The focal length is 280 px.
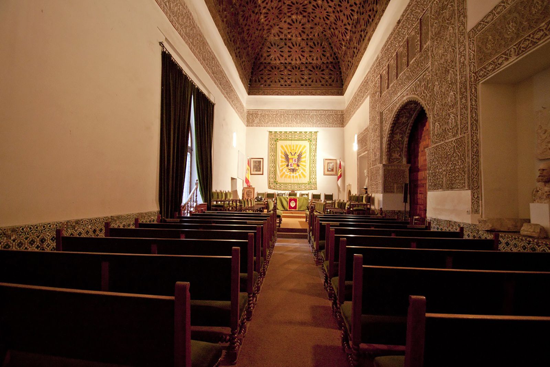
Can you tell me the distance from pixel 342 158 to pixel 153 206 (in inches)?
401

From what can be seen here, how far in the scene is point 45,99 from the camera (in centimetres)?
252

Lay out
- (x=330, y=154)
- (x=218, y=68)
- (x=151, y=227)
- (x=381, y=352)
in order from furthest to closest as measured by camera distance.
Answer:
1. (x=330, y=154)
2. (x=218, y=68)
3. (x=151, y=227)
4. (x=381, y=352)

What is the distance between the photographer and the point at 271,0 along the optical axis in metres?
9.73

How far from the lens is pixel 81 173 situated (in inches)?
118

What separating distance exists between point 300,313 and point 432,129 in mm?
3921

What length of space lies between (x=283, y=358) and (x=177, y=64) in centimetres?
545

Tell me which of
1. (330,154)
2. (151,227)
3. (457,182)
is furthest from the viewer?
(330,154)

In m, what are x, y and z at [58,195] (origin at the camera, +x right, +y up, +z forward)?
(-2.07, -0.11, 2.68)

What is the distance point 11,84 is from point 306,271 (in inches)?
144

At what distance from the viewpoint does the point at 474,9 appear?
3.69 metres

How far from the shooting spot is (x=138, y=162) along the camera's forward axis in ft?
13.7

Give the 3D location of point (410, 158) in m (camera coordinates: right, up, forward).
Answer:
(3.50, 0.64, 7.25)

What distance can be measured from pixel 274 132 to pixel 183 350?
13.0 metres

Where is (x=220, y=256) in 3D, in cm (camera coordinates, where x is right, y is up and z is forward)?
(-36, -48, 184)

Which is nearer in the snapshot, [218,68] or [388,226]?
[388,226]

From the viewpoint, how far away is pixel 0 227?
2.10 metres

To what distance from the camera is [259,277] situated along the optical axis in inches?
111

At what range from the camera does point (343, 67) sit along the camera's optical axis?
39.3 feet

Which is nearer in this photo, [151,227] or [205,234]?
[205,234]

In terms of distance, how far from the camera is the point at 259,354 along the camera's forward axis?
1.90 m

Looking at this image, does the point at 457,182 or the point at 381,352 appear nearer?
the point at 381,352

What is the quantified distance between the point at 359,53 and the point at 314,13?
8.36ft
